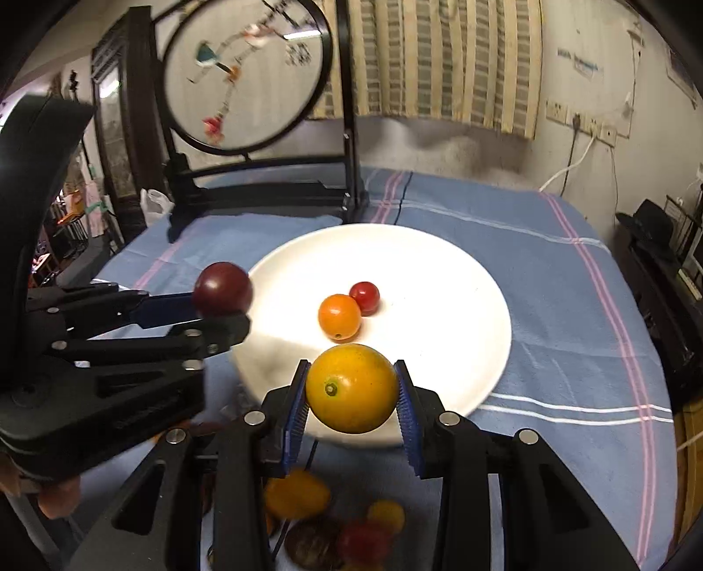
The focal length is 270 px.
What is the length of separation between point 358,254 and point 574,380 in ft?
0.92

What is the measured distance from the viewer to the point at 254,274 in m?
0.27

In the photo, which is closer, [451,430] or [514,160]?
[451,430]

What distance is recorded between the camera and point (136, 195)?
3.602ft

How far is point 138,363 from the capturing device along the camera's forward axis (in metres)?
0.07

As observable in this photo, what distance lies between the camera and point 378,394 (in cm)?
8.8

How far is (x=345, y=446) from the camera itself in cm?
17.7

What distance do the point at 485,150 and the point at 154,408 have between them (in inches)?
43.45

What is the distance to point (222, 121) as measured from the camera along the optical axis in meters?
0.32

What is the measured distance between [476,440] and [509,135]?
107.2cm

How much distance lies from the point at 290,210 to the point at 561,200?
581 mm

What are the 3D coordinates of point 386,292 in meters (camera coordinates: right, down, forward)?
(0.035, -0.007, 0.283)

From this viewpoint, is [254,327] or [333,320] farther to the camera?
[254,327]

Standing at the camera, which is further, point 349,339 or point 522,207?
point 522,207

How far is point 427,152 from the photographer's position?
900 millimetres

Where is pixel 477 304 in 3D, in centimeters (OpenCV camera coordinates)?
(12.4, 0.6, 24.9)

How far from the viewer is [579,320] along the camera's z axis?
0.769 ft
